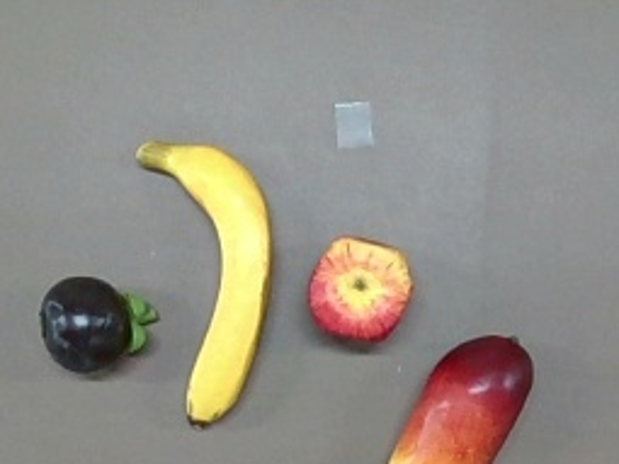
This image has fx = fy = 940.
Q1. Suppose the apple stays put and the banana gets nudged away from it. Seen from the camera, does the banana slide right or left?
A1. left

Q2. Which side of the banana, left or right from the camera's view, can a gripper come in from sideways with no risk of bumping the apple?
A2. left

